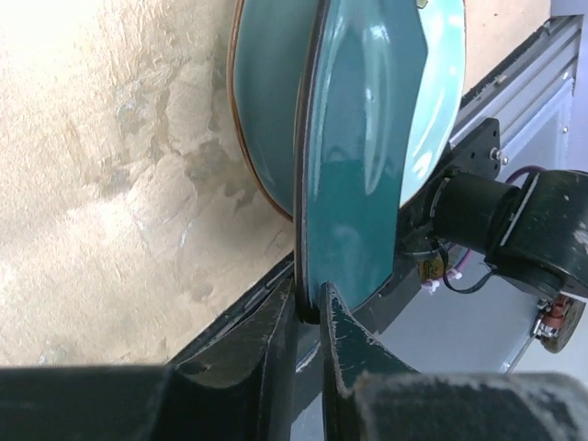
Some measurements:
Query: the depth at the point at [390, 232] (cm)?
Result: approximately 19.8 centimetres
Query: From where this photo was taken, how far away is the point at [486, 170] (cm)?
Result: approximately 38.9 centimetres
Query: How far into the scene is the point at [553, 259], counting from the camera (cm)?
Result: approximately 24.2 centimetres
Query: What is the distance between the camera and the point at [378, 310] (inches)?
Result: approximately 13.8 inches
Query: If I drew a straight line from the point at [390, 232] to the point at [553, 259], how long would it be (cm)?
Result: approximately 12.8 centimetres
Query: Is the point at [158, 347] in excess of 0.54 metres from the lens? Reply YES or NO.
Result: NO
